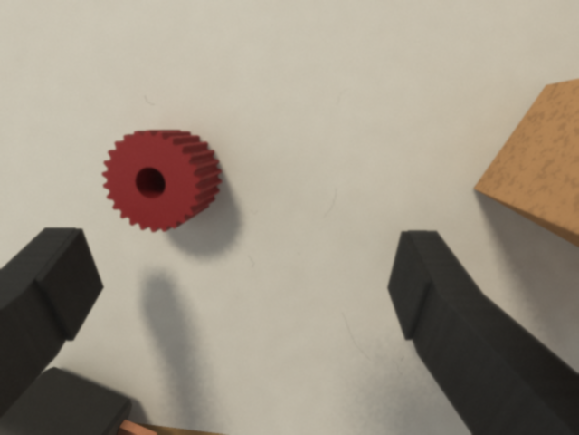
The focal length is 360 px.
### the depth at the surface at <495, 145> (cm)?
11.5 cm.

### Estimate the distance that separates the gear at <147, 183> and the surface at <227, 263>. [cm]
4.1 cm.

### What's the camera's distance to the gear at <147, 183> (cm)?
11.5 cm.

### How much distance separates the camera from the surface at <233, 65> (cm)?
11.8 cm.

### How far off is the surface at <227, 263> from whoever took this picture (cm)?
13.5 cm.

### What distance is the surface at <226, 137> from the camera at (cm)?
12.4 cm.

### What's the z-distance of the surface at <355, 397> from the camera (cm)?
14.3 cm.

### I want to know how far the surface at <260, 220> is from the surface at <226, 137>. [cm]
3.2 cm.

